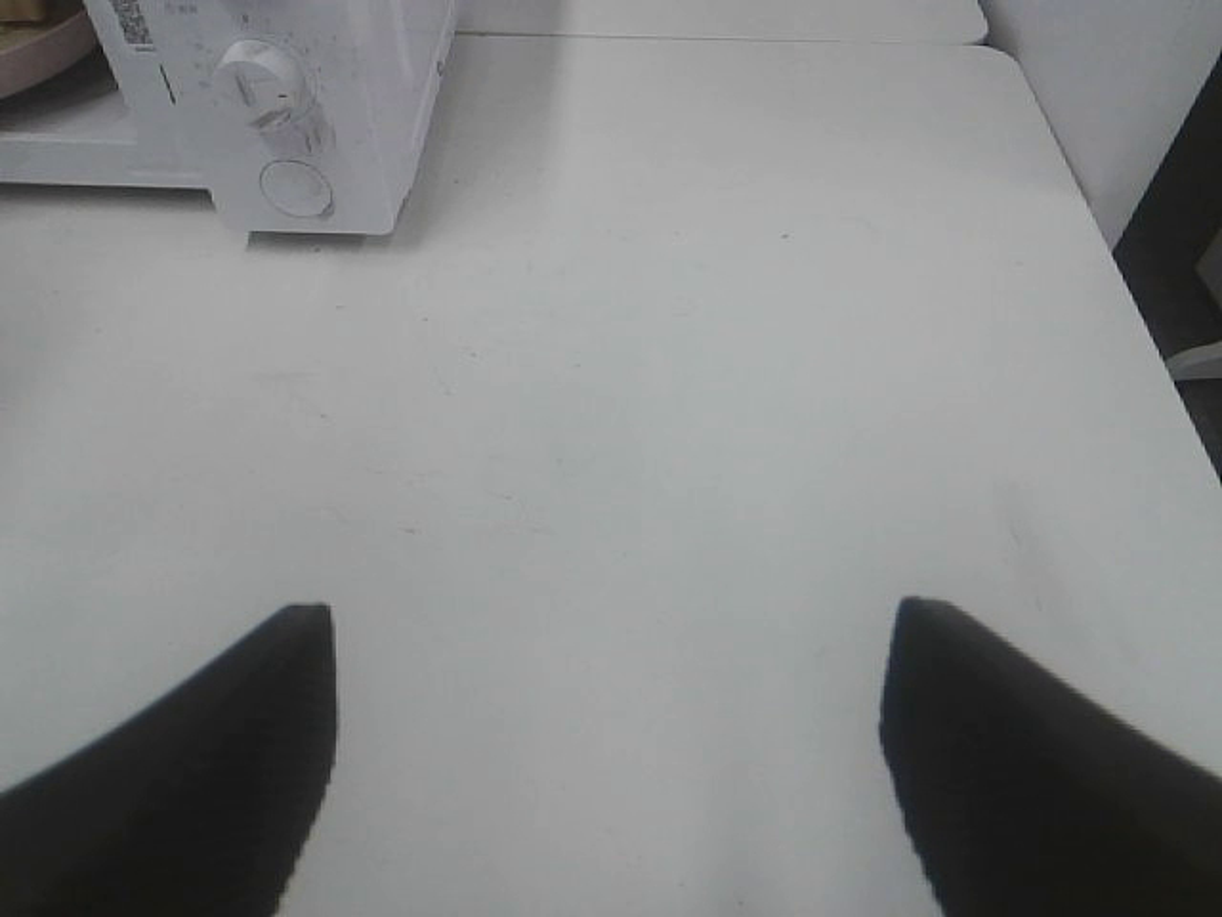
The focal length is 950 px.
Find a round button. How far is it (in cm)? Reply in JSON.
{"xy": [296, 188], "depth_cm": 49.9}
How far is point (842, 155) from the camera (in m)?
0.605
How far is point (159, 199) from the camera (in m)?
0.564
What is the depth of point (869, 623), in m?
0.388
